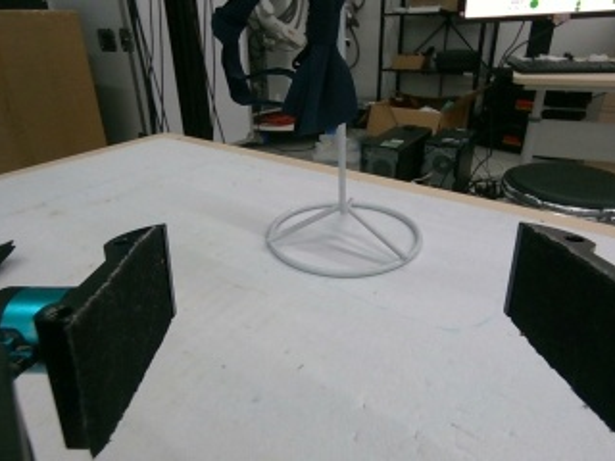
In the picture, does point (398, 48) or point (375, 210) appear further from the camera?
point (398, 48)

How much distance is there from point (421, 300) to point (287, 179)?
0.269 m

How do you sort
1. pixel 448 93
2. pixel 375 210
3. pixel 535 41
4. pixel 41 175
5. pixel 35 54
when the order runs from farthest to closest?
pixel 448 93
pixel 35 54
pixel 535 41
pixel 41 175
pixel 375 210

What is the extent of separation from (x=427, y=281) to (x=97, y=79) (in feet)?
7.994

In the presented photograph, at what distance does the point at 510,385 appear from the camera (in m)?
0.224

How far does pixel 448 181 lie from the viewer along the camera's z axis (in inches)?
69.40

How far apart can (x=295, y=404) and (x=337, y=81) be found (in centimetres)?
18.0

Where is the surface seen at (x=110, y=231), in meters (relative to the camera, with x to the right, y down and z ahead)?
(-0.189, 0.001, 0.396)

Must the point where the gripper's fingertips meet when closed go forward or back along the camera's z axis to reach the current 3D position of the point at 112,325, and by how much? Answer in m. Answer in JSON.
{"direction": "back", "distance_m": 0.043}

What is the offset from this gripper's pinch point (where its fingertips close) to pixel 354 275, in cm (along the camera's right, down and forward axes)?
(3.0, 2.8, 20.5)

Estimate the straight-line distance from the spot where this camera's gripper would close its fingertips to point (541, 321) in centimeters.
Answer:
5.1

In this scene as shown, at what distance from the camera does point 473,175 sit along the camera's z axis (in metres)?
2.279

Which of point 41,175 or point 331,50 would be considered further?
point 41,175

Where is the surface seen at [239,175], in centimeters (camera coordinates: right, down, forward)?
(-8.7, -6.9, 52.7)

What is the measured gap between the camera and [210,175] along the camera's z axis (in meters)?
0.530

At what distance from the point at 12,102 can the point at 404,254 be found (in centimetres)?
192.4

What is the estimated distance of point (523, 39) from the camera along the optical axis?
263.1cm

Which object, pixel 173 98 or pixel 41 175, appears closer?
pixel 41 175

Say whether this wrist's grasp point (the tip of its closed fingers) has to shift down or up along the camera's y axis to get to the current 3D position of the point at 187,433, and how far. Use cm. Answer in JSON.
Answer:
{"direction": "down", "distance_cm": 9.2}

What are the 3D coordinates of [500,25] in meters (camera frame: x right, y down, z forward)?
(1.242, -1.318, 2.704)

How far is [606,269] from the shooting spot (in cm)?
7.5

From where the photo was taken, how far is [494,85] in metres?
2.512

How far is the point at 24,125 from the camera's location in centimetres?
171.6

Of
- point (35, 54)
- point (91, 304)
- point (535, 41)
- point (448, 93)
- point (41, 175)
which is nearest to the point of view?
point (91, 304)

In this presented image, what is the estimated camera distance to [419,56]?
2.877 meters

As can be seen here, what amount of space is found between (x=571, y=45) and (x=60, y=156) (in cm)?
285.0

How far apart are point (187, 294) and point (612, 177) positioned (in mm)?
1196
